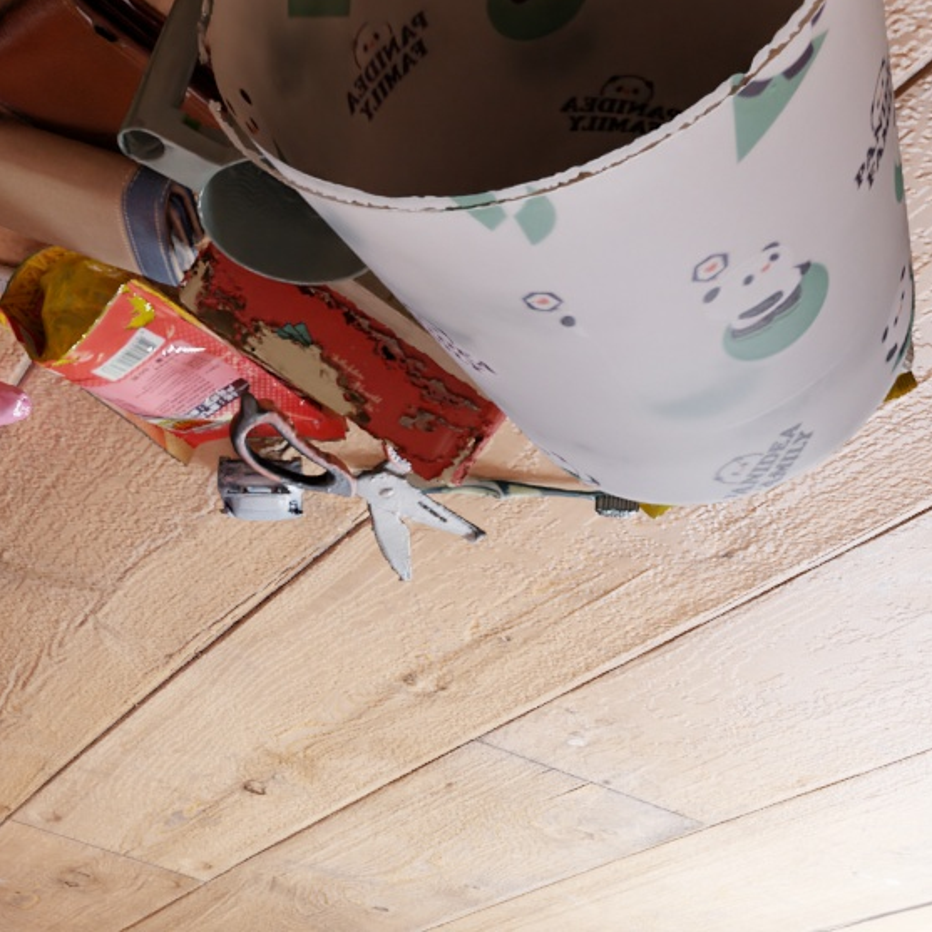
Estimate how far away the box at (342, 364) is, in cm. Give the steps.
Opposite edges: (198, 255), (477, 453)
True span ≈ 16.8 cm
Span in the image = √((477 - 198)² + (453 - 255)²) = 342 px
Focal length ≈ 1540 px
Distance = focal length × true span / span in the image = 1540 × 16.8 / 342 = 75.6 cm
